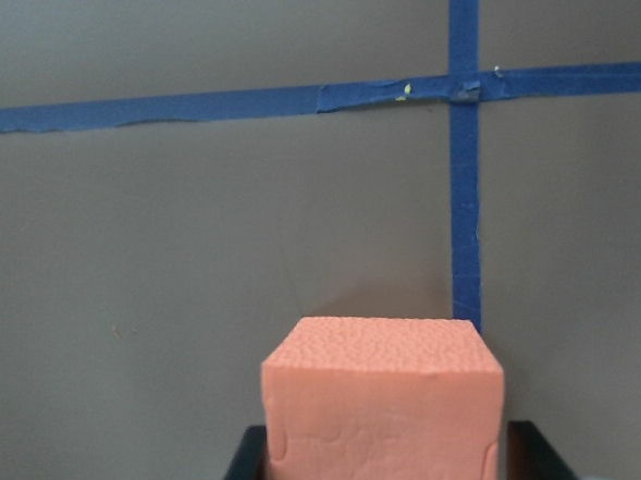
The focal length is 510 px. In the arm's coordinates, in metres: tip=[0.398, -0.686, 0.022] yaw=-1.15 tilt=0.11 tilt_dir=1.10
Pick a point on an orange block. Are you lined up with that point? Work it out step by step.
Orange block: at (383, 407)
Going straight down, the gripper lands at: (388, 445)
Error right in the image ≈ -0.001 m
Error up in the image ≈ 0.023 m
Image right, in the arm's axes = (cos(yaw), sin(yaw)) = (cos(-1.15), sin(-1.15)) = (0.408, -0.913)
Image up, in the arm's axes = (-sin(yaw), cos(yaw)) = (0.913, 0.408)
Move = error right × image right + error up × image up = -0.001 × (0.408, -0.913) + 0.023 × (0.913, 0.408) = (0.021, 0.010) m
Goal = tip + move = (0.398, -0.686) + (0.021, 0.010) = (0.419, -0.676) m
Length of the move = √(0.021² + 0.010²) = 0.023 m
Lined up (within 0.02 m)? 0.023 ≥ 0.02, so no
